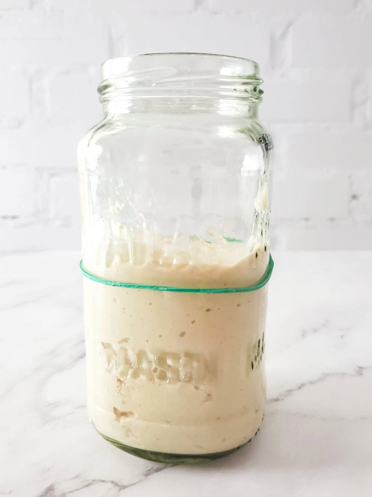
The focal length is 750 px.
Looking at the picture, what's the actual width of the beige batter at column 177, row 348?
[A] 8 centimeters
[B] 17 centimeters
A
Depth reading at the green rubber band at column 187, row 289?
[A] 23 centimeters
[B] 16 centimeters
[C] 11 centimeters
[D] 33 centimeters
D
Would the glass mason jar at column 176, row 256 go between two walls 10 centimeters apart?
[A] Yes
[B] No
A
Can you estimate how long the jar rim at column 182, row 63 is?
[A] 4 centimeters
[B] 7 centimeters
B
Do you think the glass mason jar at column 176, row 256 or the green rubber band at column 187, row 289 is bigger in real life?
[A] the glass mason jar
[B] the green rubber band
A
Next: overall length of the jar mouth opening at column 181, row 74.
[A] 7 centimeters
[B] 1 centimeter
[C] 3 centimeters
A
